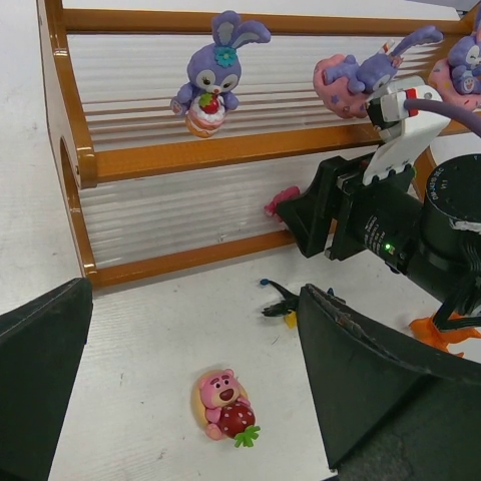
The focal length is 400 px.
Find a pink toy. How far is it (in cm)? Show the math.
Position in the image: (439, 80)
Endpoints: (432, 68), (474, 109)
Size in the image = √((474 - 432)² + (109 - 68)²) = 59 px
Real size ≈ 5.7 cm
Depth = focal length · real size / size in the image = 400 · 5.7 / 59 = 38.6 cm
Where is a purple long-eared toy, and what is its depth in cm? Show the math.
Position in the image: (213, 69)
Endpoints: (193, 56), (238, 78)
Size in the image = √((238 - 193)² + (78 - 56)²) = 50 px
Real size ≈ 3.3 cm
Depth = focal length · real size / size in the image = 400 · 3.3 / 50 = 26.4 cm
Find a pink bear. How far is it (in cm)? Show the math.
Position in the image: (220, 390)
Endpoints: (205, 411), (242, 393)
Size in the image = √((242 - 205)² + (411 - 393)²) = 41 px
Real size ≈ 3.7 cm
Depth = focal length · real size / size in the image = 400 · 3.7 / 41 = 36.1 cm
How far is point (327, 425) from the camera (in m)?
0.112
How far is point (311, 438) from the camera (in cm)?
40.1
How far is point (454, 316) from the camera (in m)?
0.287
